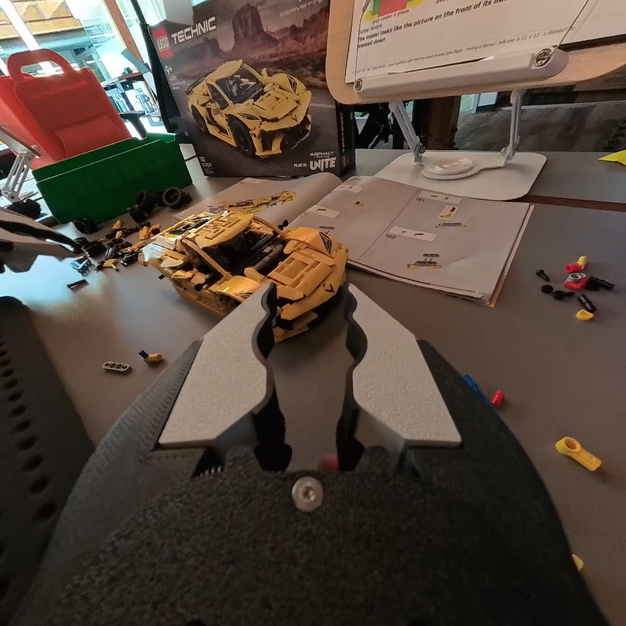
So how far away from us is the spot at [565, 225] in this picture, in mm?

278 millimeters

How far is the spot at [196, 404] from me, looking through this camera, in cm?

7.1 centimeters

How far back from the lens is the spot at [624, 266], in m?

0.225 meters

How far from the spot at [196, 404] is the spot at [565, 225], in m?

0.382 meters

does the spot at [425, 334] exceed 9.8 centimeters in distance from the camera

yes

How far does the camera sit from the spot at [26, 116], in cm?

79.5 centimeters

